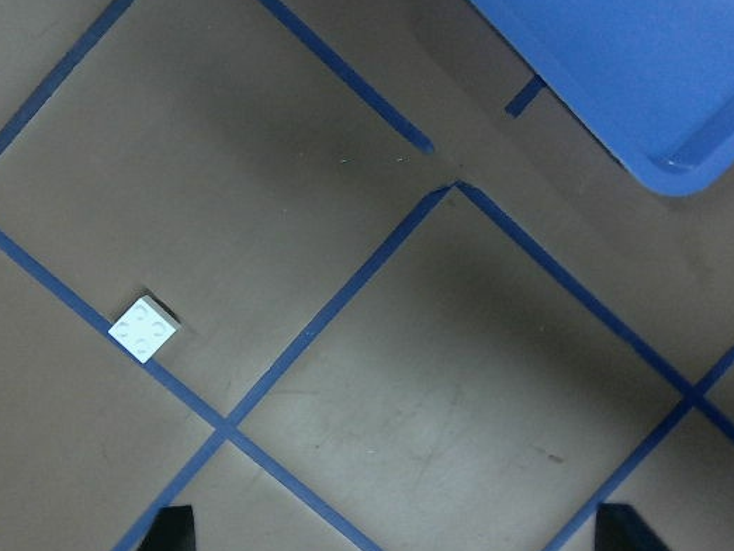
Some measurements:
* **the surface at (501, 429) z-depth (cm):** 46.5
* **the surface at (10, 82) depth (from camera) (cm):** 41.3
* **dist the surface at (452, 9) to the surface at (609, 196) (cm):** 16.5
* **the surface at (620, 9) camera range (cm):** 43.7
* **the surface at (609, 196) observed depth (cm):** 45.2
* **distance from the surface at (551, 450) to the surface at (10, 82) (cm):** 44.4
